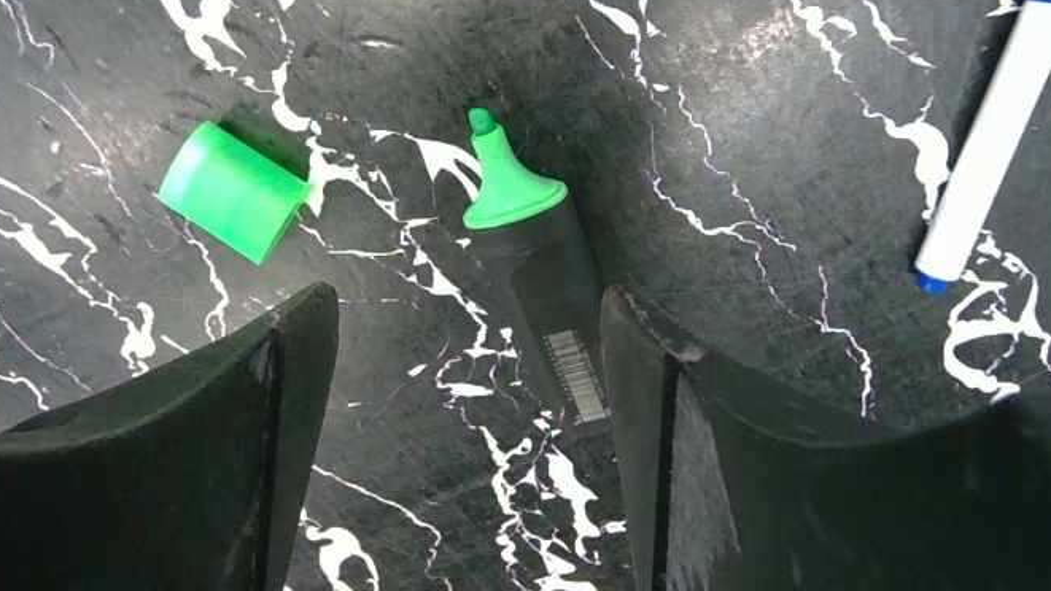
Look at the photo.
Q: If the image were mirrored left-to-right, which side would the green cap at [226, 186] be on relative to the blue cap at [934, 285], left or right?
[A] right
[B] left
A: [A] right
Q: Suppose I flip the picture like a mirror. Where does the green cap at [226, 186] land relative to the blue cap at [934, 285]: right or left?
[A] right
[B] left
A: [A] right
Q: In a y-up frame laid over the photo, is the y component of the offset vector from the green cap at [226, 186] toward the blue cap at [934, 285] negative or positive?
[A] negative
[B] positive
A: [A] negative
